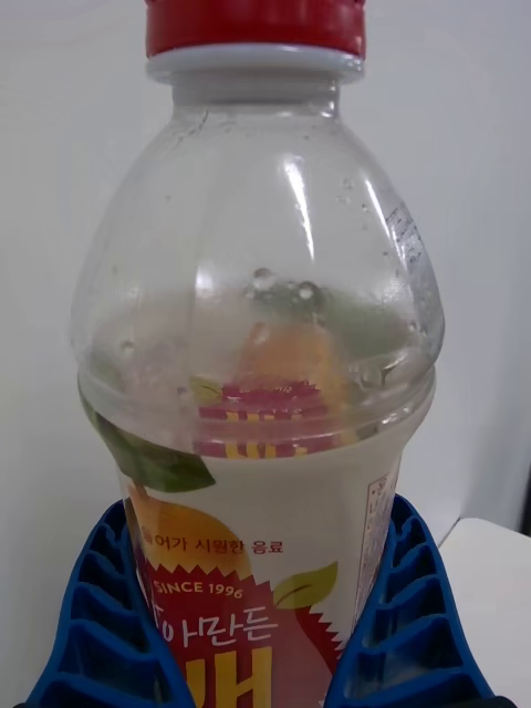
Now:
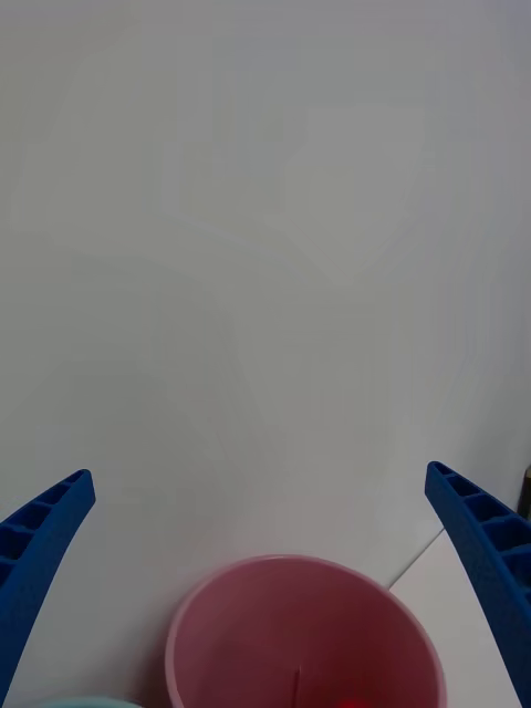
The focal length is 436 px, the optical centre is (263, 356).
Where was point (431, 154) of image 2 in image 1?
[433, 111]
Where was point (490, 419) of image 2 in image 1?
[503, 401]
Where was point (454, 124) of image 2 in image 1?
[458, 72]
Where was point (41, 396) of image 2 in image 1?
out of view
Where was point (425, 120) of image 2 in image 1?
[424, 68]
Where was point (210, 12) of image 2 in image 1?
out of view
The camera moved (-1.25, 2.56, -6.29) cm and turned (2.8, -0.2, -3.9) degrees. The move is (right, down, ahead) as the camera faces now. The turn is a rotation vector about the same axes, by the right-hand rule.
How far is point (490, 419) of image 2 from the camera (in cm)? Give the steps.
In image 1: (503, 401)
Lens distortion: small
Without the rotation = (503, 401) rotated by (-2.8, 0.2, 3.9) degrees = (502, 439)
Shift in y = 439 - 419 = 20 px
Pixels from centre = 439 - 356 = 83 px
Depth = (focal length * move down - pixels from centre * move ahead) / shift = (436 * 2.56 - 83 * (-6.29)) / 20 = (1116.16 - (-522.07)) / 20 = 1638.23 / 20 = 81.9 cm
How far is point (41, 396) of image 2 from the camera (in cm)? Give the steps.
In image 1: out of view, so can't triangulate
Estimated depth ~ 20.3 cm
